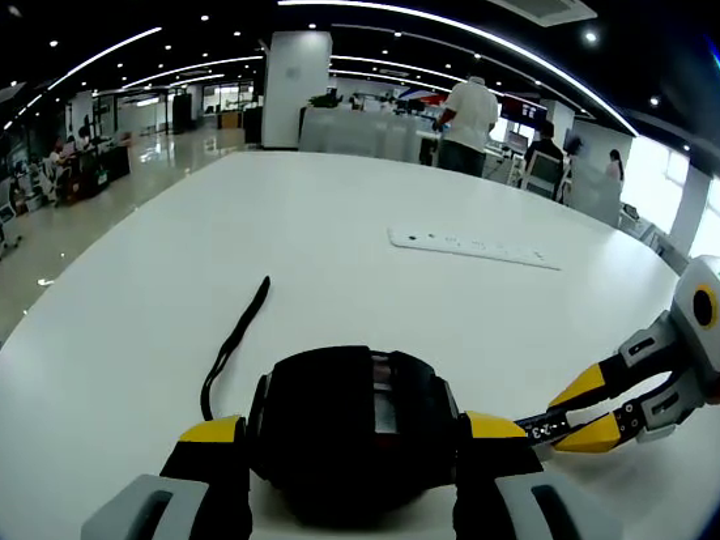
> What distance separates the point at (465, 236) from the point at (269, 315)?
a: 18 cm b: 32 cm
b
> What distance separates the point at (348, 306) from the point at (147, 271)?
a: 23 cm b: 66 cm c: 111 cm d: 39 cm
a
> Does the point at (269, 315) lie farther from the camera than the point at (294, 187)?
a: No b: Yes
a
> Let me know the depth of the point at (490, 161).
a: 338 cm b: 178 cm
a
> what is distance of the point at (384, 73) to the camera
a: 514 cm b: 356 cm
a
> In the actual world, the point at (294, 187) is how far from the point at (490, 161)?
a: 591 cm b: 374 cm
b
